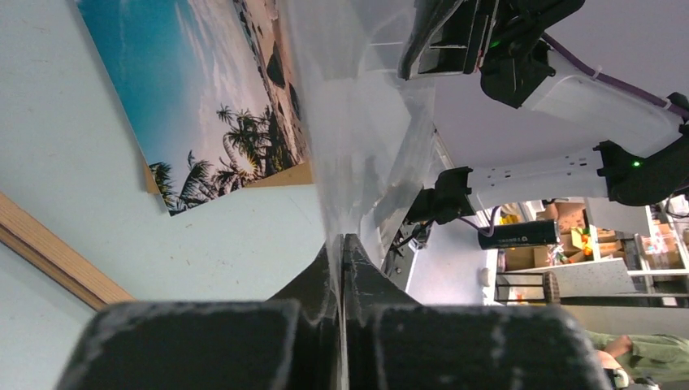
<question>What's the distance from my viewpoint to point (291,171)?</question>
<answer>19.2 inches</answer>
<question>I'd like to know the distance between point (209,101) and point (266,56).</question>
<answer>5.0 inches</answer>
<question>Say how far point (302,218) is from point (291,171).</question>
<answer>2.7 inches</answer>
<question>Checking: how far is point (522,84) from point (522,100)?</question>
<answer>0.8 inches</answer>
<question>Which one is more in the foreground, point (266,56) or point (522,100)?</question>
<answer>point (522,100)</answer>
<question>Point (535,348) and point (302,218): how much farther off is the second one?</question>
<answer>18.1 inches</answer>
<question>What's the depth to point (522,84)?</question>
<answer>15.8 inches</answer>
